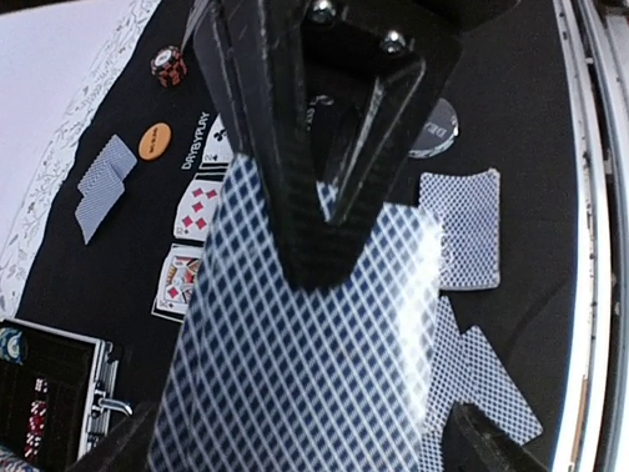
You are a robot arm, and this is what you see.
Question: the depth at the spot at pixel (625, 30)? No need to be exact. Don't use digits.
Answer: three hundred millimetres

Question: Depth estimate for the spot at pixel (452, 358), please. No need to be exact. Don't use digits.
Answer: two hundred sixty-three millimetres

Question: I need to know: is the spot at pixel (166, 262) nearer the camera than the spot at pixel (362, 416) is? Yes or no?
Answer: no

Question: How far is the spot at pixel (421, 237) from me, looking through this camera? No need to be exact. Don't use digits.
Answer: one hundred nine millimetres

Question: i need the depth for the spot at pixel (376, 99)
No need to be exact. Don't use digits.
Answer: one hundred ten millimetres

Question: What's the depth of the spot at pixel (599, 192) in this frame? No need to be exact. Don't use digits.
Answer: two hundred seventy-two millimetres

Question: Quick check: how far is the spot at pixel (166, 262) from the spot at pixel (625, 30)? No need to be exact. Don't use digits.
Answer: five hundred millimetres

